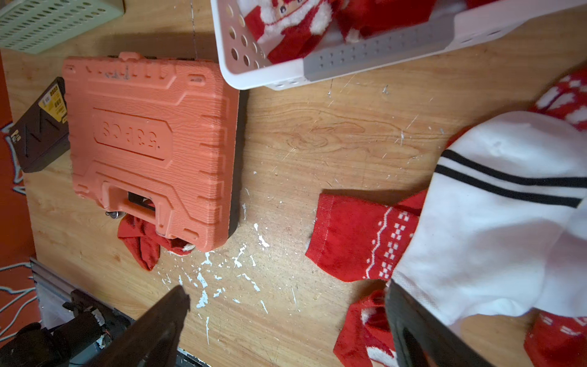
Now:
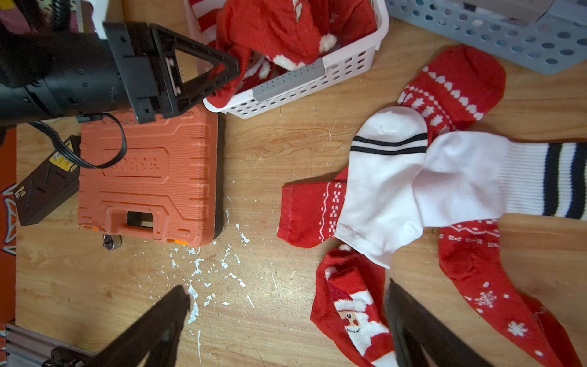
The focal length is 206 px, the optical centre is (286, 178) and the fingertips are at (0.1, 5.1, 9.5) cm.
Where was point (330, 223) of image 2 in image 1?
[384, 266]
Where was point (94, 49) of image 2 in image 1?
out of view
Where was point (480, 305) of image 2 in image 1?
out of view
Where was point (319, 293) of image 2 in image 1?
[349, 329]
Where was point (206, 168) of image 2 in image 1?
[221, 159]
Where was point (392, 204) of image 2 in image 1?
[495, 278]
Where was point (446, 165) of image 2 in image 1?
out of view
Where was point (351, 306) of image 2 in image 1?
[391, 362]
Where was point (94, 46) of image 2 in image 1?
out of view
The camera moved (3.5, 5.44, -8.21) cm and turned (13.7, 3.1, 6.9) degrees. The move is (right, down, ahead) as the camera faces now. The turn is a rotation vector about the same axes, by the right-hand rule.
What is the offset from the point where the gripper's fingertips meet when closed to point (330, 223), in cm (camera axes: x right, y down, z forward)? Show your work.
Match in image 1: (384, 266)
Lens distortion: small
With the camera's turn undone = (384, 266) rotated by (-13.7, -3.1, -6.9) degrees = (397, 314)
Parallax in y = 314 − 223 = 91 px
Pixels from centre = 314 − 178 = 136 px
Depth = (focal length × move down − pixels from centre × move ahead) ÷ parallax = (206 × 5.44 − 136 × (-8.21)) ÷ 91 = (1120.64 − (-1116.56)) ÷ 91 = 2237.2 ÷ 91 = 24.6 cm
Right of the camera ≈ 5.3 cm
Down from the camera ≈ 5.0 cm
Offset = (right, down, depth) − fingertips = (5.3, 5.0, 24.6) − (0.1, 5.1, 9.5) = (5.2, -0.1, 15.1) cm
Would closing now pinch that exact spot? no
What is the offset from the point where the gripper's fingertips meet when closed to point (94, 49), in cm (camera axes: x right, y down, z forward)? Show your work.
Match in image 1: out of view, so can't triangulate
Estimated depth ≈ 16.6 cm
Right of the camera ≈ -15.6 cm
Down from the camera ≈ -9.7 cm
Offset = (right, down, depth) − fingertips = (-15.6, -9.7, 16.6) − (0.1, 5.1, 9.5) = (-15.7, -14.8, 7.1) cm
Would closing now pinch that exact spot? no
